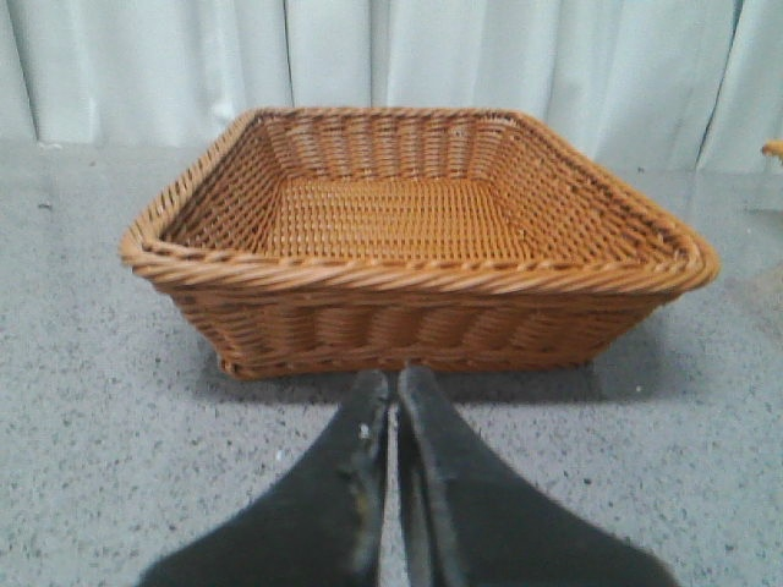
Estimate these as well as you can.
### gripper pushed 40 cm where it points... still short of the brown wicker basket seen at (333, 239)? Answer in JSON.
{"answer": false}

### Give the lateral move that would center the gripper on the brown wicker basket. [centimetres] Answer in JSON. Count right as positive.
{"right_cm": -3.4}

